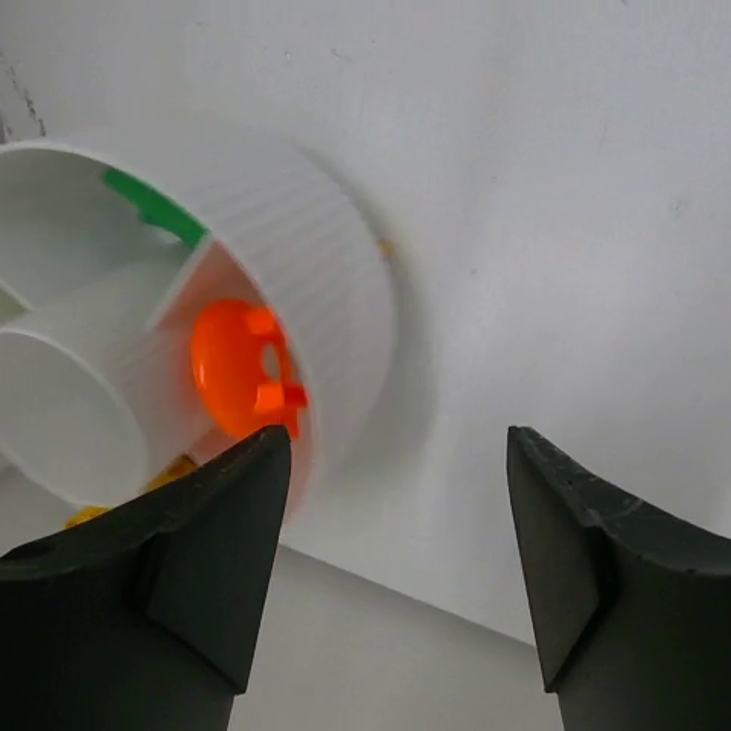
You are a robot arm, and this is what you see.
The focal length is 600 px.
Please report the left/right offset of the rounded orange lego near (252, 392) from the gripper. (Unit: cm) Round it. Left by 6 cm.
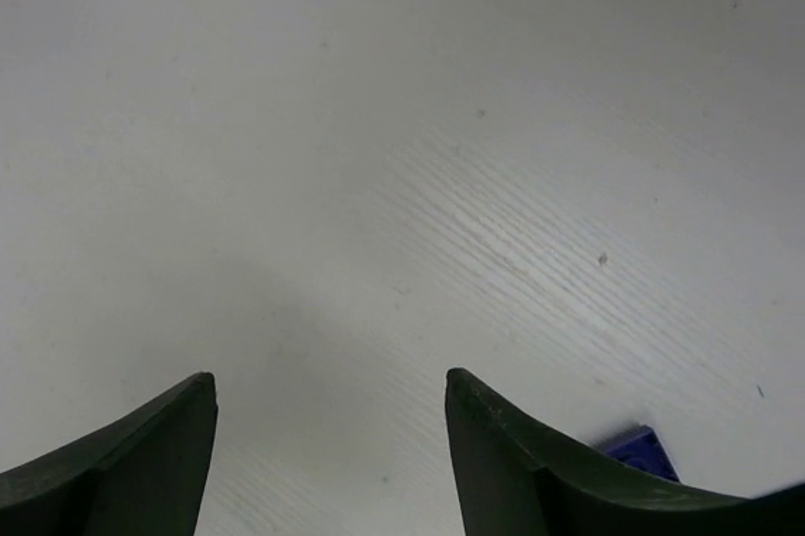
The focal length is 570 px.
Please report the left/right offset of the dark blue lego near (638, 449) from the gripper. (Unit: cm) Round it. Right by 14 cm.
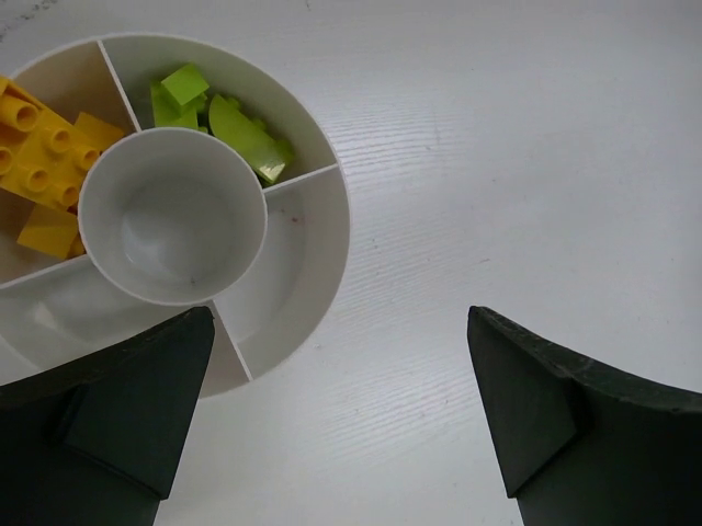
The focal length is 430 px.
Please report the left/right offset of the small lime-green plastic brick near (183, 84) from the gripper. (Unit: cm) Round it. Left by 7 cm.
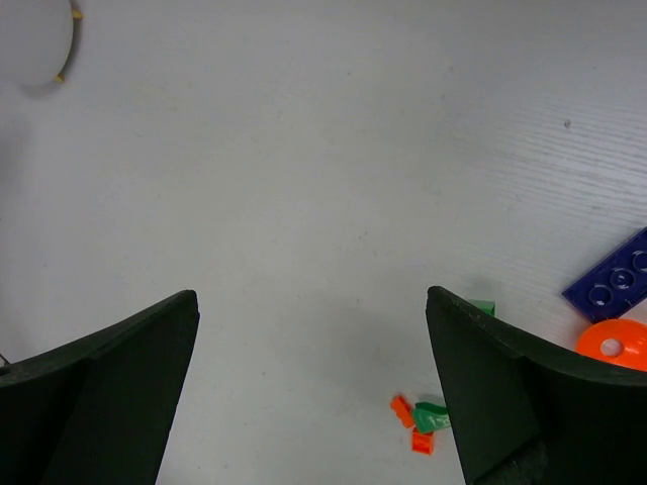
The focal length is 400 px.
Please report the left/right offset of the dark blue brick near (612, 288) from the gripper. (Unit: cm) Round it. Right by 19 cm.
